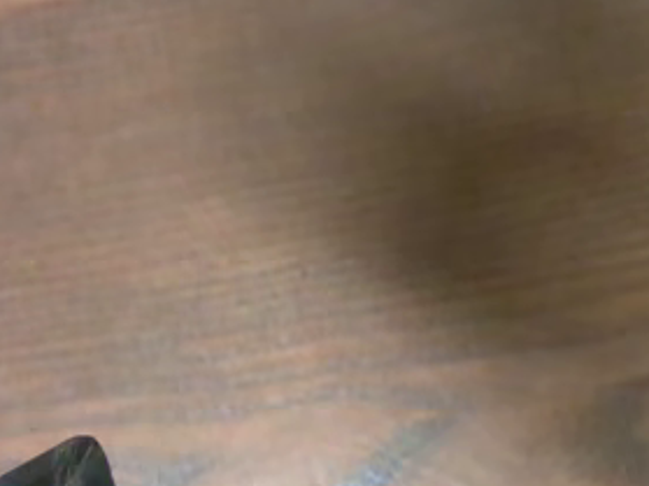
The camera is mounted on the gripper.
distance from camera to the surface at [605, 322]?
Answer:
10.1 inches
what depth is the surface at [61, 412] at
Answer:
10.8 inches
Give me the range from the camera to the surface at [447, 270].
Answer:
10.6 inches
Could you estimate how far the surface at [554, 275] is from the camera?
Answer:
10.4 inches
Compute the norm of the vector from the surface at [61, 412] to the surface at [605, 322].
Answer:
7.5 inches
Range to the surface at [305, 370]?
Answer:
10.5 inches
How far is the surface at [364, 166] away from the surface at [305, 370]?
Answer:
3.0 inches
